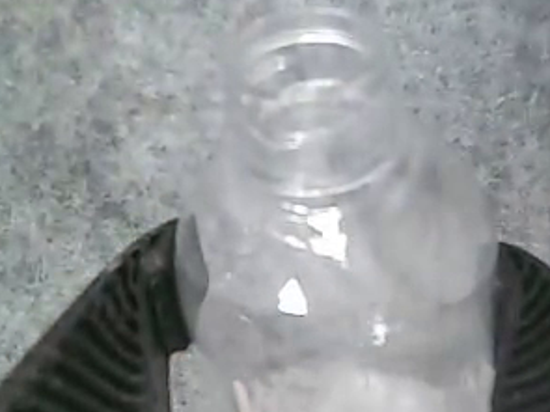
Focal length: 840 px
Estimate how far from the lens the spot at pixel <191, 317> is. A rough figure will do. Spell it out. thirteen centimetres
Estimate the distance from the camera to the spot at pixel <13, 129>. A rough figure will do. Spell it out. eighteen centimetres
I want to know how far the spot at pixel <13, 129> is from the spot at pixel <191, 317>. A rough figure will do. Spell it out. seven centimetres
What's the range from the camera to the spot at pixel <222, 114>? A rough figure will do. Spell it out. seventeen centimetres
